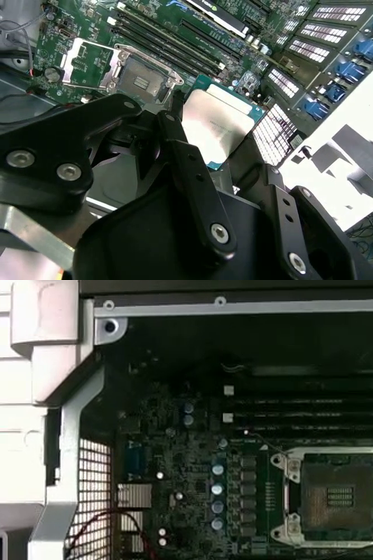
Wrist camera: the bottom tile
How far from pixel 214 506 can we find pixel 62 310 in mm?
178

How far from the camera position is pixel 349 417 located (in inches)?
12.84

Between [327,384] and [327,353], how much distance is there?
61mm

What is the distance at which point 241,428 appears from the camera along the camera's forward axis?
0.334 metres

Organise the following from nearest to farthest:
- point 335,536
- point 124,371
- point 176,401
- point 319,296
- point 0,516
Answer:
point 319,296, point 124,371, point 335,536, point 176,401, point 0,516

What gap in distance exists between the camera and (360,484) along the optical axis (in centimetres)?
31.7

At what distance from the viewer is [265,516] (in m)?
0.324

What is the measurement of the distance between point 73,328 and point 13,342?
3.0cm

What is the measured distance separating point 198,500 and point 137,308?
0.560 feet

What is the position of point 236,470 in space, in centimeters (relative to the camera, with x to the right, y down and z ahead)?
(3.8, 3.9, 33.2)

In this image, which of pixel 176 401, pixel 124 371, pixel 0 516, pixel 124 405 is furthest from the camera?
pixel 0 516

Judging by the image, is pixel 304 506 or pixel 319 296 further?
pixel 304 506

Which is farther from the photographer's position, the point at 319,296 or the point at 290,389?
the point at 290,389

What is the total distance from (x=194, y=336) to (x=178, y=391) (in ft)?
0.357

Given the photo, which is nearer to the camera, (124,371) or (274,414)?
(124,371)

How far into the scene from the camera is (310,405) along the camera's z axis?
331mm

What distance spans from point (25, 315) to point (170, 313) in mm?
67

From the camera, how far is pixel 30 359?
0.710ft

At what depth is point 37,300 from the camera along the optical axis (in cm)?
21.3

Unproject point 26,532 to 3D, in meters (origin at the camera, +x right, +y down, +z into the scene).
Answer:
(-0.126, 0.089, 0.351)

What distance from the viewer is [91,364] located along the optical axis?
0.216 meters

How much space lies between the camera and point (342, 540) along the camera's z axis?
0.313 metres

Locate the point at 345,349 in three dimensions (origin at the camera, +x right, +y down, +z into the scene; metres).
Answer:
(0.095, -0.042, 0.264)
